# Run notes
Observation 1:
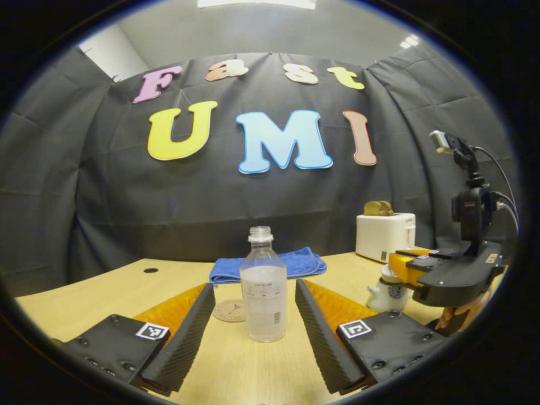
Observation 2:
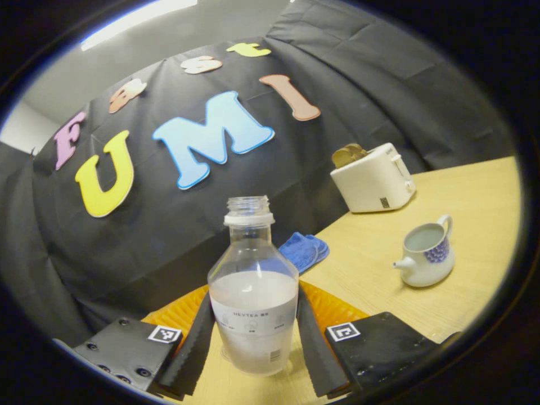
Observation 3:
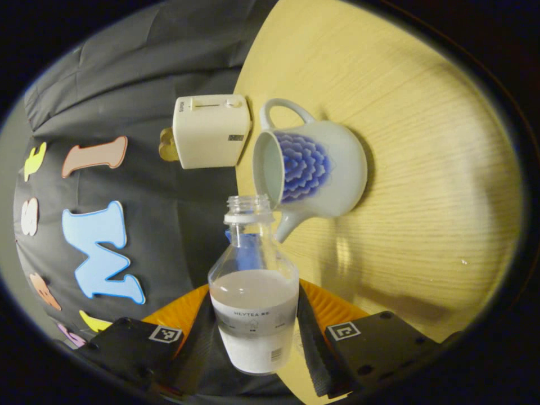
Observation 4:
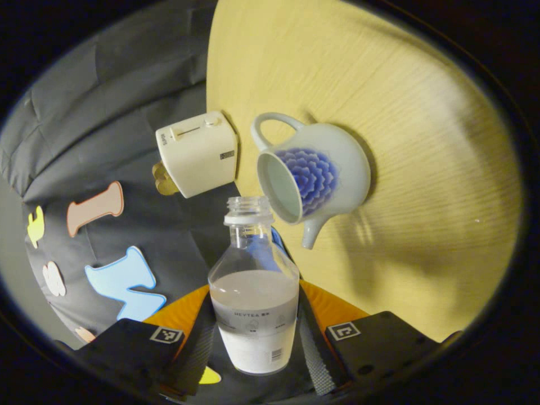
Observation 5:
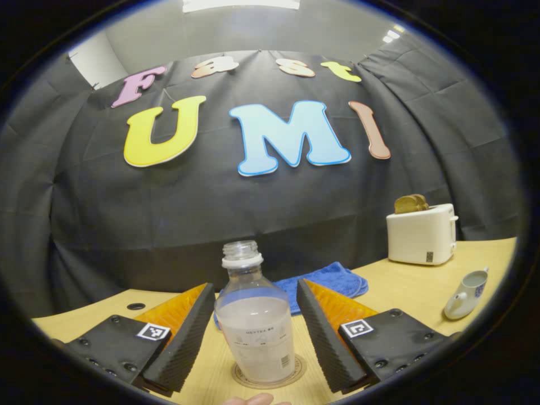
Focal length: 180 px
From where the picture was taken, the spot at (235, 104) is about 57 centimeters away.
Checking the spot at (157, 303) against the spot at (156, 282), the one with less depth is the spot at (157, 303).
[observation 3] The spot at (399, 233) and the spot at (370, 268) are 4 centimeters apart.
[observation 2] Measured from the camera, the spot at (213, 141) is 57 centimeters away.
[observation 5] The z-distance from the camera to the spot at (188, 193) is 50 centimeters.
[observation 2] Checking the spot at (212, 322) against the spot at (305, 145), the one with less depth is the spot at (212, 322).
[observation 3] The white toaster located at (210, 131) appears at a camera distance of 34 centimeters.
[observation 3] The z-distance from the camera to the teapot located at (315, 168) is 10 centimeters.
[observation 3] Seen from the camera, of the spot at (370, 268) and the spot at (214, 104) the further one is the spot at (214, 104).
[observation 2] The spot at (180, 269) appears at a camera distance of 52 centimeters.
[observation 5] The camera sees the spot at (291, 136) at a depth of 57 centimeters.
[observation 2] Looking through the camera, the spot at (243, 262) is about 10 centimeters away.
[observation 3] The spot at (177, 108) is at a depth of 29 centimeters.
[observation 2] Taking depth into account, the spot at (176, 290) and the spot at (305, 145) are 78 centimeters apart.
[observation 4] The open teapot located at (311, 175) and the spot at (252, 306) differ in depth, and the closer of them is the spot at (252, 306).
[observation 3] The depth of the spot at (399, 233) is 10 centimeters.
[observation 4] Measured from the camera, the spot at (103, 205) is 45 centimeters away.
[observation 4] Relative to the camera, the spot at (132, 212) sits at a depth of 49 centimeters.
